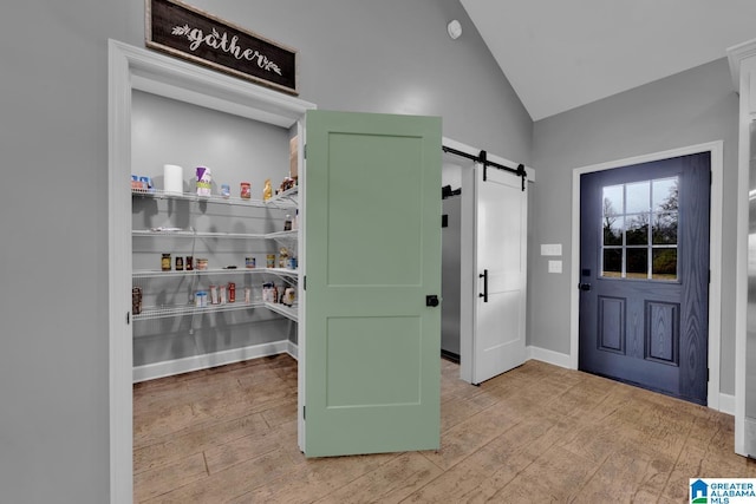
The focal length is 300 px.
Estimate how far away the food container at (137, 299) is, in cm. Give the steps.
Endpoints: (137, 286), (137, 314)
Physical size ≈ 25.9 cm
Apparent size = 314 - 286 = 28 px
Depth = focal length · physical size / apparent size = 300 · 25.9 / 28 = 277.5 cm
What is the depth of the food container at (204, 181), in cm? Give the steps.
Endpoints: (203, 166), (203, 196)
Physical size ≈ 30.1 cm
Apparent size = 196 - 166 = 30 px
Depth = focal length · physical size / apparent size = 300 · 30.1 / 30 = 301.0 cm
